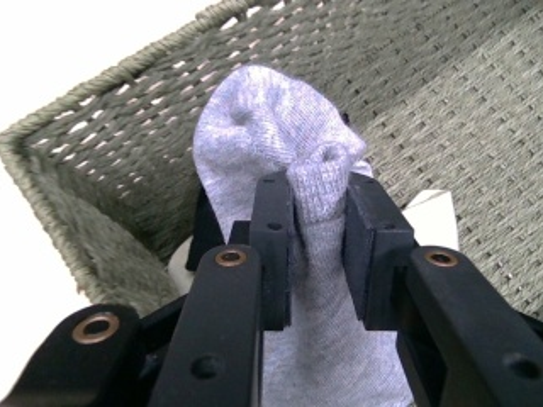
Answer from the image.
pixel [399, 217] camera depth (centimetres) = 8.7
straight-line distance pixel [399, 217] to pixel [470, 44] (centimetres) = 25.9
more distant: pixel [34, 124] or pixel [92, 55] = pixel [92, 55]
